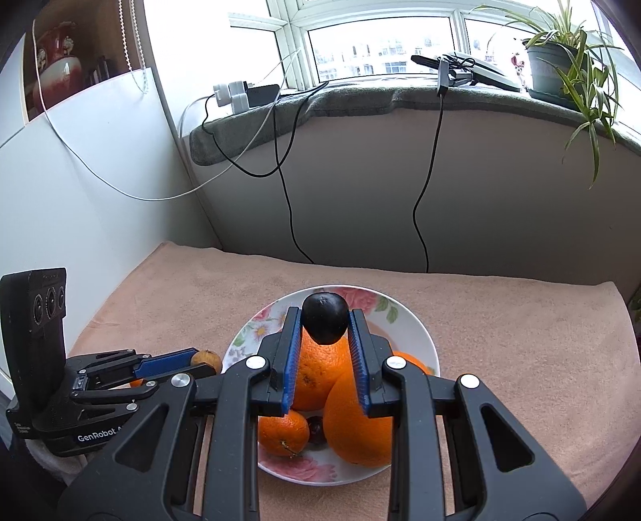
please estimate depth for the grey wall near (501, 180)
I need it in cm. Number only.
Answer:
27.9
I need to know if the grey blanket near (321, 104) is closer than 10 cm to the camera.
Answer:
No
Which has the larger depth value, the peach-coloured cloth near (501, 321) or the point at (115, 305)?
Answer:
point at (115, 305)
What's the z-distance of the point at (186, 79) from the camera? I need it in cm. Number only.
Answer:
41.4
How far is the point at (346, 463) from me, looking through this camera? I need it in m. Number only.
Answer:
0.121
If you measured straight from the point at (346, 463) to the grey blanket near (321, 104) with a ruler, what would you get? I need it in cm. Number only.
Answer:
40.1
